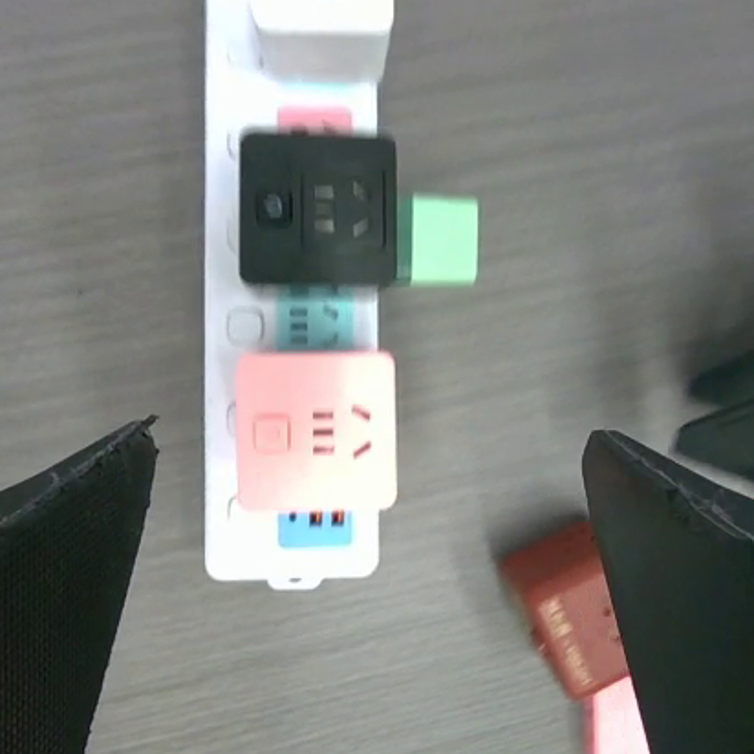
direction to move the green cube at pixel x=440, y=242 to reach the socket, left or right: left
For the white plug at pixel x=326, y=19 versus the green cube at pixel x=440, y=242 in the camera frame, the vertical direction is up.
Along the image's vertical axis, the socket is displaced from the green cube at pixel x=440, y=242 in this direction: down.
Along the image's vertical axis, the pink cube plug at pixel x=317, y=429 is displaced from the white plug at pixel x=326, y=19 in this direction: down.
The green cube at pixel x=440, y=242 sits, compared with the black cube plug at pixel x=319, y=211, to the right in the photo.
